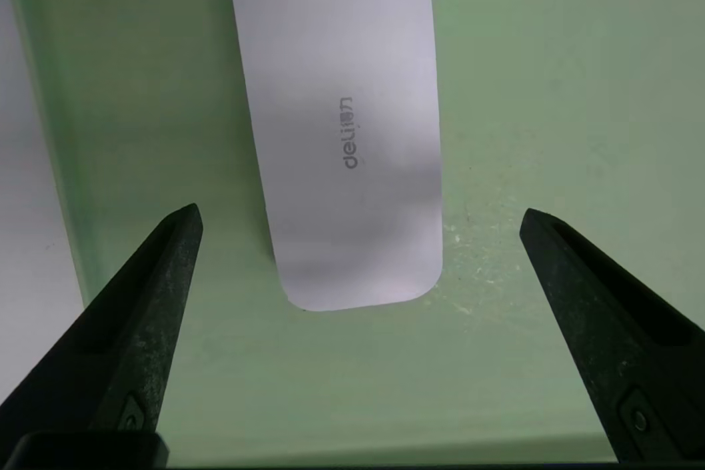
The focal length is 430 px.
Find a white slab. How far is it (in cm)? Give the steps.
Pixel: (350, 181)
Endpoints: (256, 154), (440, 141)
Apparent size = sqrt((440 - 256)^2 + (154 - 141)^2) = 184 px
True size: about 6.0 cm
Distance = focal length * true size / apparent size = 430 * 6.0 / 184 = 14.0 cm
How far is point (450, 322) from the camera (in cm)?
19.4
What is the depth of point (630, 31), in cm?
16.2
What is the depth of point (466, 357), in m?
0.20
